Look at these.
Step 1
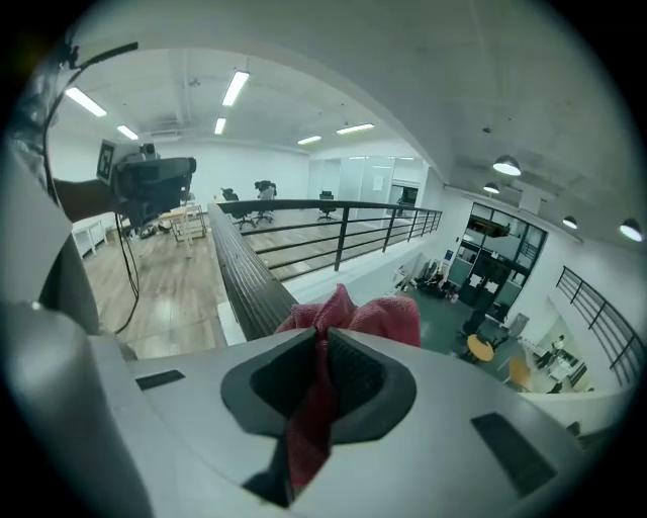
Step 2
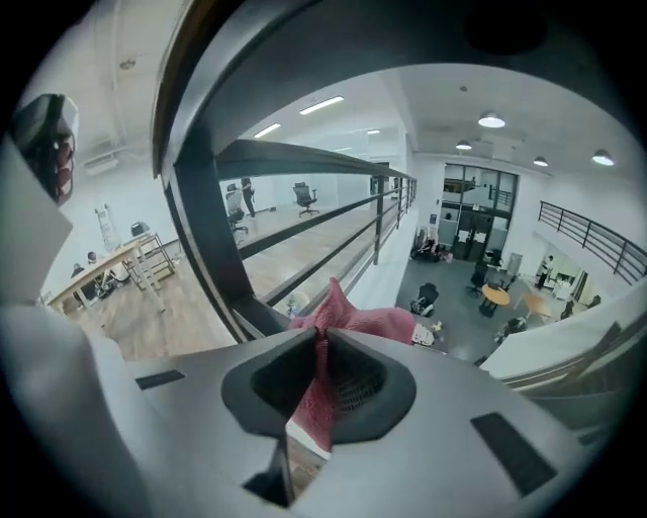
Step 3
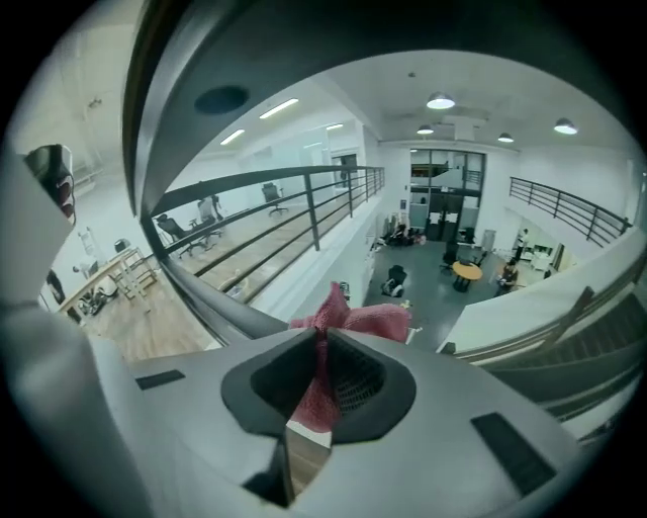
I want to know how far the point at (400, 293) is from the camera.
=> About 395 cm.
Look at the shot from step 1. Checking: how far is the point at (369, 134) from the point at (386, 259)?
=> About 477 cm.
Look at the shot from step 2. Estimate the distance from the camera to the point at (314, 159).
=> About 45 cm.
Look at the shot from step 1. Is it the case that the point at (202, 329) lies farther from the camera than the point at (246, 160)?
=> No.
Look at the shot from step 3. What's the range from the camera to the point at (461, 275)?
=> About 379 cm.
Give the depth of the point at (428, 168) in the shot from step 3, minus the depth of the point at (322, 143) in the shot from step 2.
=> 124 cm.
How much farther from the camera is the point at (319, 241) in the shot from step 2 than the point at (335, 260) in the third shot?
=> 101 cm.
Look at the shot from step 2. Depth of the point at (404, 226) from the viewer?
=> About 265 cm.
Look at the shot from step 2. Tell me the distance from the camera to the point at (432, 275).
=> About 566 cm.
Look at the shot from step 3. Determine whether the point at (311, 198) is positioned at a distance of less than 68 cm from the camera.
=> No.
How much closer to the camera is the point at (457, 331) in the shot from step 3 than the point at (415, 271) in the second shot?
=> 431 cm.
